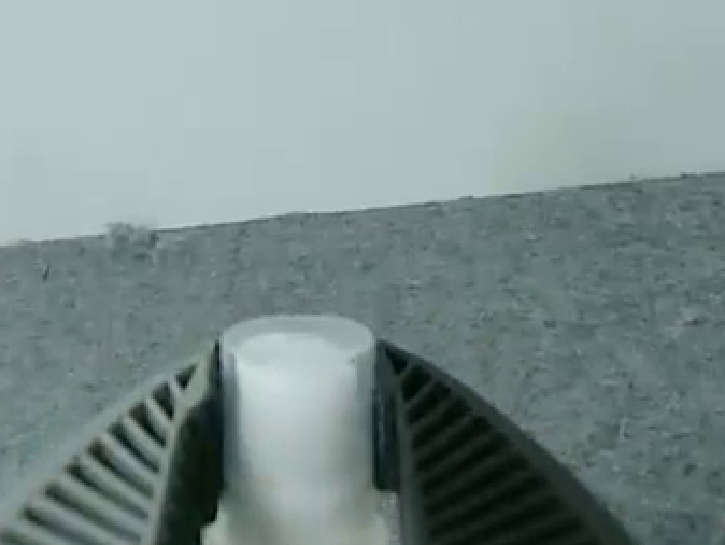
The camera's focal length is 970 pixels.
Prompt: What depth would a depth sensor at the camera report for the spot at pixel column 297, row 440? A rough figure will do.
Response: 5 inches

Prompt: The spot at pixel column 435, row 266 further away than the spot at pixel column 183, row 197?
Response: No

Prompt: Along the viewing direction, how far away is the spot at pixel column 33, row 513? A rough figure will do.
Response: 4 inches

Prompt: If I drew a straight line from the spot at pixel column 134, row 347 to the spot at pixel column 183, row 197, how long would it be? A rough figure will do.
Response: 7 inches

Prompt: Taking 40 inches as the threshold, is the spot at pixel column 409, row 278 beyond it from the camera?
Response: No

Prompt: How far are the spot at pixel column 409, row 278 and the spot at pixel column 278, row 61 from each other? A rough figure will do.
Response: 7 inches

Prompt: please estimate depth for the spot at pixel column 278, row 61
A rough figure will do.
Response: 25 inches

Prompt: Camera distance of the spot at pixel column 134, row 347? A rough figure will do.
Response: 22 inches

